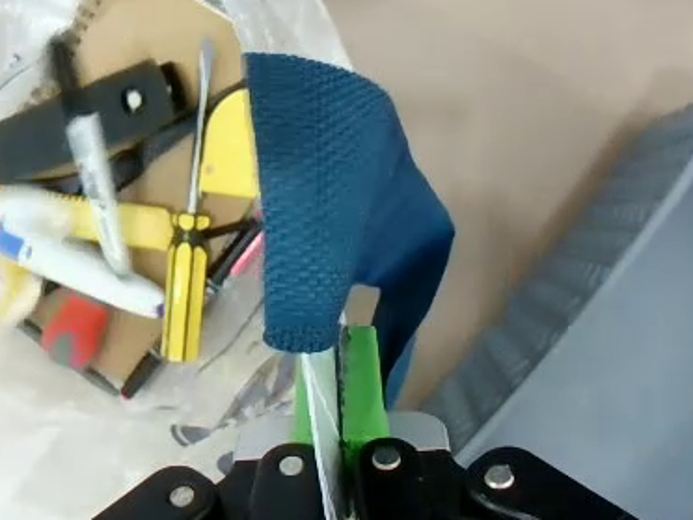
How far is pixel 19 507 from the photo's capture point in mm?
355

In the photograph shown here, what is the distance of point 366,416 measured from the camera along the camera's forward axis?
0.378 ft

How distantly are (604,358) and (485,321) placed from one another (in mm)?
79

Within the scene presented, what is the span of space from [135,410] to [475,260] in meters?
0.206

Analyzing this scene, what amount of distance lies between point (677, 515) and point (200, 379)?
12.54 inches

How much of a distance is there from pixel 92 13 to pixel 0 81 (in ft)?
0.209

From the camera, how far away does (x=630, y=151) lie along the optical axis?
0.366 m

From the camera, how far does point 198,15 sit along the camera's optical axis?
33.4 cm

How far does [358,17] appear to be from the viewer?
1.182ft

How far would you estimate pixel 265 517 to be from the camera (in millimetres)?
91

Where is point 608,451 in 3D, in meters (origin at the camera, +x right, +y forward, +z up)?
(0.163, 0.386, -0.119)

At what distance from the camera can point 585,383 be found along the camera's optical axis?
0.382 metres

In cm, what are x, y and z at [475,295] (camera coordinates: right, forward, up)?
(7.3, 37.6, -2.0)

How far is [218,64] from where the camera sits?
33.6 centimetres

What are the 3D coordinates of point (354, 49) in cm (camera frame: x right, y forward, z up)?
(0.6, 36.2, 11.6)

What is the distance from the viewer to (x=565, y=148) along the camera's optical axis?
370mm

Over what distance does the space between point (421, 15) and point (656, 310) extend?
221 millimetres

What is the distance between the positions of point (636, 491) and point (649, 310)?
4.57 inches
